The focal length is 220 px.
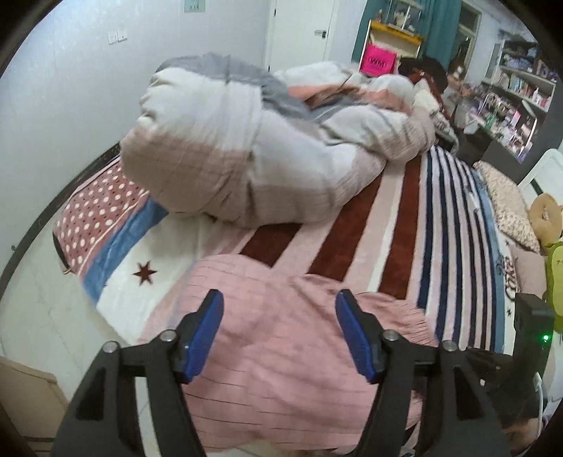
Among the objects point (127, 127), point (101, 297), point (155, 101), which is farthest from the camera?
point (127, 127)

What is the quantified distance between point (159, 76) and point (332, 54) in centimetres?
288.7

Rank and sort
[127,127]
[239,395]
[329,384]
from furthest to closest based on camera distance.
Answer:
[127,127] > [329,384] > [239,395]

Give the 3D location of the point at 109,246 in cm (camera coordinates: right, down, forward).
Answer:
(-38.5, 2.2, 37.7)

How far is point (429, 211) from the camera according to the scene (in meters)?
0.59

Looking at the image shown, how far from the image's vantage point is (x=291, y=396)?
14.6 cm

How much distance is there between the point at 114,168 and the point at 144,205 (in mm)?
260

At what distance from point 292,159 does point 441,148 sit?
6.395ft

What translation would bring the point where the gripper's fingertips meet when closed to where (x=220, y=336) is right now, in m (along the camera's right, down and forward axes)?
(-0.048, 0.047, 0.029)

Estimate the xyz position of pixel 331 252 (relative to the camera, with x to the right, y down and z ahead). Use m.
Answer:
(0.109, 0.034, 0.448)

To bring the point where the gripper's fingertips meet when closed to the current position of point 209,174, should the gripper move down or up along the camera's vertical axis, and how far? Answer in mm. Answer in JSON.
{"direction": "up", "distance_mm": 125}

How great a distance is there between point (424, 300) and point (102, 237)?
0.77 meters

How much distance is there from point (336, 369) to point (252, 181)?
12.07 inches

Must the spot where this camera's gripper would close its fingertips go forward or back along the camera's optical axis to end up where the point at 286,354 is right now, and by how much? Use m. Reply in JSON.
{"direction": "forward", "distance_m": 0.044}

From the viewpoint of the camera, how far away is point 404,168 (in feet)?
2.36

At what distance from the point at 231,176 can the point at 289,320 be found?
230mm

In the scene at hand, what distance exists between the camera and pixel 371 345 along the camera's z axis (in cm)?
6.9

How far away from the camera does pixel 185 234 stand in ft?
1.40

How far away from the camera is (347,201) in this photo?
0.51 metres

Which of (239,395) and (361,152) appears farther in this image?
(361,152)

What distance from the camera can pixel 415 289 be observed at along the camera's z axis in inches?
16.46

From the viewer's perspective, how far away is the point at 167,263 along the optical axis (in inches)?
15.12

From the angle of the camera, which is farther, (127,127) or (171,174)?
(127,127)

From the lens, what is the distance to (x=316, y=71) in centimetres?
46.9

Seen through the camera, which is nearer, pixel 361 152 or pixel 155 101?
pixel 155 101

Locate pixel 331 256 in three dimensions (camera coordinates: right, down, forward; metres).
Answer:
(0.108, 0.040, 0.443)

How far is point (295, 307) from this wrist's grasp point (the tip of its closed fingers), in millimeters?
94
